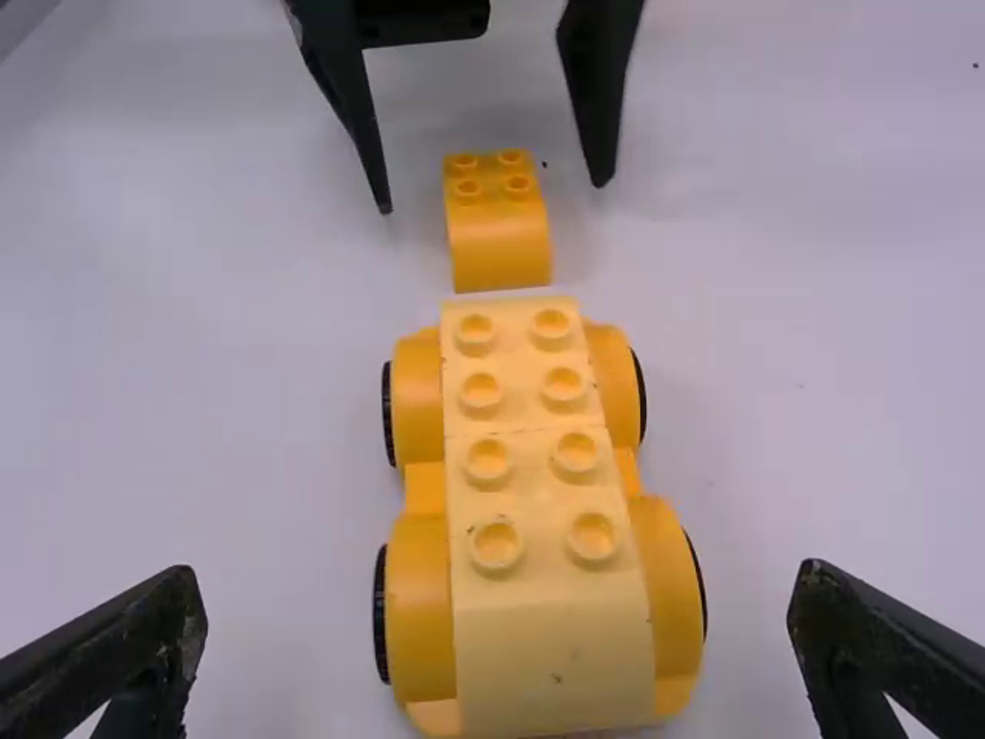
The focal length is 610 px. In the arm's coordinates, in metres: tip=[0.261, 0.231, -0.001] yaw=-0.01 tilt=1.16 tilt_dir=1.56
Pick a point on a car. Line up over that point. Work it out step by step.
Car: at (539, 525)
Going straight down, the gripper lands at: (498, 603)
Error right in the picture ≈ 0.008 m
Error up in the picture ≈ 0.013 m
Picture right, in the arm's axes = (cos(yaw), sin(yaw)) = (cos(-0.01), sin(-0.01)) = (1.000, -0.010)
Picture up, in the arm's axes = (-sin(yaw), cos(yaw)) = (0.010, 1.000)
Move = error right * picture right + error up * picture up = 0.008 * (1.000, -0.010) + 0.013 * (0.010, 1.000) = (0.008, 0.013) m
Target = tip + move = (0.261, 0.231) + (0.008, 0.013) = (0.269, 0.244) m
Length of the move = sqrt(0.008^2 + 0.013^2) = 0.015 m
Lined up before the move (within 0.02 m)? 0.015 < 0.02, so yes
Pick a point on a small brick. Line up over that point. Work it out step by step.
Small brick: at (496, 224)
Going straight down, the gripper lands at: (498, 603)
Error right in the picture ≈ 0.001 m
Error up in the picture ≈ 0.123 m
Picture right, in the arm's axes = (cos(yaw), sin(yaw)) = (cos(-0.01), sin(-0.01)) = (1.000, -0.010)
Picture up, in the arm's axes = (-sin(yaw), cos(yaw)) = (0.010, 1.000)
Move = error right * picture right + error up * picture up = 0.001 * (1.000, -0.010) + 0.123 * (0.010, 1.000) = (0.002, 0.123) m
Target = tip + move = (0.261, 0.231) + (0.002, 0.123) = (0.263, 0.354) m
Length of the move = sqrt(0.002^2 + 0.123^2) = 0.123 m
Lined up before the move (within 0.02 m)? 0.123 >= 0.02, so no
